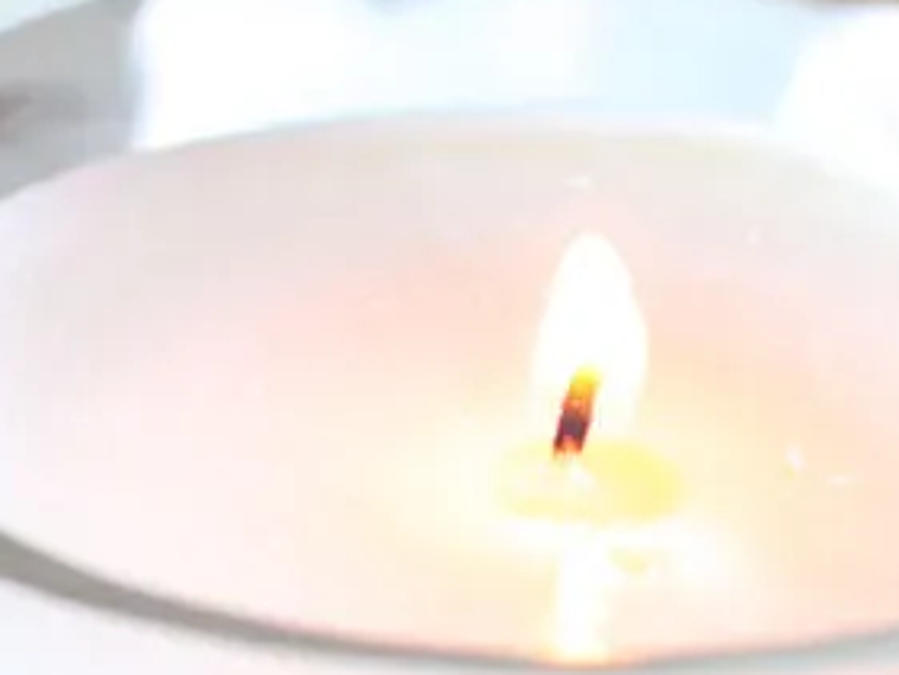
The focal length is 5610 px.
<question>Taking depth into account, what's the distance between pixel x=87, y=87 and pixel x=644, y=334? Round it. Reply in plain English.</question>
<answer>Around 3 centimetres, point to point.</answer>
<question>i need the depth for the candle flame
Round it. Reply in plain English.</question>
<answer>Roughly 28 centimetres.</answer>
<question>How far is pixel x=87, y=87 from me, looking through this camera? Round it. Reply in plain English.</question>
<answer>Roughly 29 centimetres from the viewpoint.</answer>
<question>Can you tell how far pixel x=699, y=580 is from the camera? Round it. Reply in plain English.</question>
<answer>27 centimetres or so.</answer>
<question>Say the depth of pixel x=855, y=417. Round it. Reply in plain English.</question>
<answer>Depth: 28 centimetres.</answer>
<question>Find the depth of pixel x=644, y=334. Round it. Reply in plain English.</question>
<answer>Maybe 29 centimetres.</answer>
